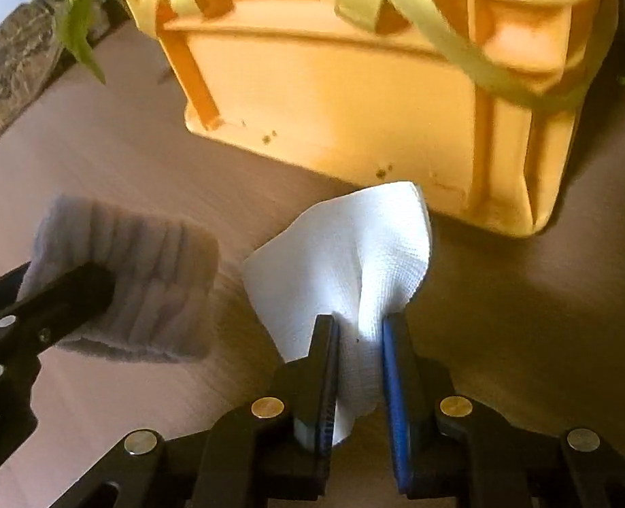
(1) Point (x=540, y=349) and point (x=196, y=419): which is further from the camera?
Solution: point (x=196, y=419)
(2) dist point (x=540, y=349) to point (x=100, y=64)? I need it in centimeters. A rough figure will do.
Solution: 67 cm
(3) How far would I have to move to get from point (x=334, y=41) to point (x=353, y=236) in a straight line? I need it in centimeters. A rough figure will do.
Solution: 10 cm
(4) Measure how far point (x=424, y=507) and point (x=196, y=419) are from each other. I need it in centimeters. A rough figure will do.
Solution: 12 cm
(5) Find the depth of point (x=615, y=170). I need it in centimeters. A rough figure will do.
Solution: 22 cm
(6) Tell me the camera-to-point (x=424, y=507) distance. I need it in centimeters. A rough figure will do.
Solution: 15 cm
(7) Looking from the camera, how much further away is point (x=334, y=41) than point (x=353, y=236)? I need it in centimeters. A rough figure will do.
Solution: 4 cm
